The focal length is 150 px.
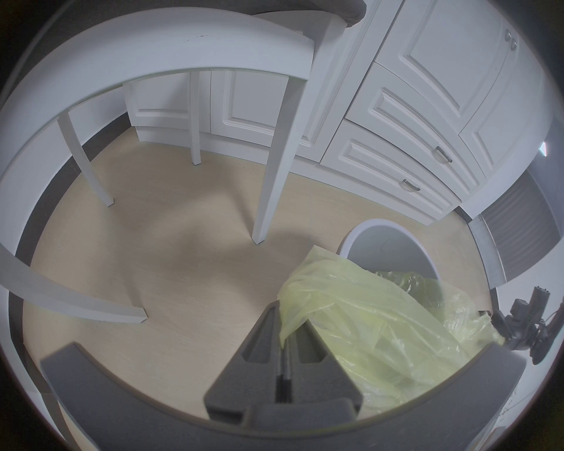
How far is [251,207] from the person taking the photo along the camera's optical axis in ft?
1.458

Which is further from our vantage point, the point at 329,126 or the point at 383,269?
the point at 329,126

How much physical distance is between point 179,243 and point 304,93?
0.387 m

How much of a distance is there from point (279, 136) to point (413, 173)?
602 millimetres

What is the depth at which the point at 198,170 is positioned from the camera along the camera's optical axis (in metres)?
0.470

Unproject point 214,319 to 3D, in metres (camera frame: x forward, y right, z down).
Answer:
(0.271, -0.141, 0.195)

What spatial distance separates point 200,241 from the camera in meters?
0.350

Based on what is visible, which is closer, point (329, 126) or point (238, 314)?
point (238, 314)

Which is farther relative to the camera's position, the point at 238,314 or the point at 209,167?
the point at 209,167

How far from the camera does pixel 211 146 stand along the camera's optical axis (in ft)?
1.664

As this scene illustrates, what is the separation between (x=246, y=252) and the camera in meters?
0.368

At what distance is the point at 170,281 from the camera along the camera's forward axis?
28.2cm

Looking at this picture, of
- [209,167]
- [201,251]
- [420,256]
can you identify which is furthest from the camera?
[209,167]

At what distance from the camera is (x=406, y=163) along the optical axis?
0.435 m

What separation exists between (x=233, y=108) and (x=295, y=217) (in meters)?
0.390

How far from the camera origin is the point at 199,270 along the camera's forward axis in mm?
315

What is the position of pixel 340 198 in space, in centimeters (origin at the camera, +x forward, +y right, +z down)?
(57.8, 23.5, -11.1)

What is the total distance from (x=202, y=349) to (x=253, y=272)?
20.3 cm

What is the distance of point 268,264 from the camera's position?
36.7 centimetres

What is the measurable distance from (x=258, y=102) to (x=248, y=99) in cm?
3.2

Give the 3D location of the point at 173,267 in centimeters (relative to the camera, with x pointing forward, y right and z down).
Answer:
(30.0, -24.9, 9.5)

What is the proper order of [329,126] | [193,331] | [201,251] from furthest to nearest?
[329,126] → [201,251] → [193,331]

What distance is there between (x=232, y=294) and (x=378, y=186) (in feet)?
2.100
